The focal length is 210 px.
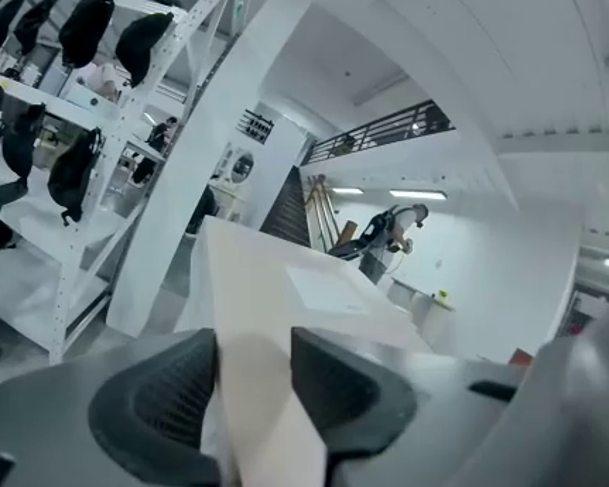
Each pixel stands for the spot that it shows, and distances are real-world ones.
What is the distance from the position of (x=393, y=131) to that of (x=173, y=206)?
4.73m

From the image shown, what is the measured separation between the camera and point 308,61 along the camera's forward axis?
5201mm

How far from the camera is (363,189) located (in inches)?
216.04

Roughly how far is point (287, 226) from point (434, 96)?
3.46 meters

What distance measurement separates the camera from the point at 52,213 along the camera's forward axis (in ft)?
1.48

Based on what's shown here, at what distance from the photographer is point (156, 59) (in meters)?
0.39

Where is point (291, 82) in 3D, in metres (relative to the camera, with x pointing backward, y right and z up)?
(-5.822, -0.174, 5.139)

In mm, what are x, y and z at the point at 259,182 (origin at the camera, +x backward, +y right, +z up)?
(-3566, -765, 1065)

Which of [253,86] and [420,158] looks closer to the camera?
[253,86]

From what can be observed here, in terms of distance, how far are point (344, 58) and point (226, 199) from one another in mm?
5530

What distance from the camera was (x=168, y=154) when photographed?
86.5 cm

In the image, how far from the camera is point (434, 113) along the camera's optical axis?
3385mm

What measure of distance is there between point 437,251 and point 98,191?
4.48m

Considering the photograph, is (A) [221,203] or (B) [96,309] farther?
(A) [221,203]

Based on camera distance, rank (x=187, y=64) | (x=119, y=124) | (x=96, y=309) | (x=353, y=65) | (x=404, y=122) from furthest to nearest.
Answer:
(x=353, y=65)
(x=404, y=122)
(x=96, y=309)
(x=187, y=64)
(x=119, y=124)

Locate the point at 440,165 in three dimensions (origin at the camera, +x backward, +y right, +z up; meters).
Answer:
(-3.224, 2.250, 1.196)

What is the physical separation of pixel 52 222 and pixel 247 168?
335.3cm

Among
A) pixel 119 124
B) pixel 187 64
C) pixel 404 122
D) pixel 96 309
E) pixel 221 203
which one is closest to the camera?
pixel 119 124

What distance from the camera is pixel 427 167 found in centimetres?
346.0

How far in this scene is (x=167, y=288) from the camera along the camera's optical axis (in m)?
1.59

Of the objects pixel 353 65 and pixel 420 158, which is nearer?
pixel 420 158

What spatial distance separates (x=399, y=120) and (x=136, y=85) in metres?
4.68

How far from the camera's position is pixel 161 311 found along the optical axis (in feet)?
4.36
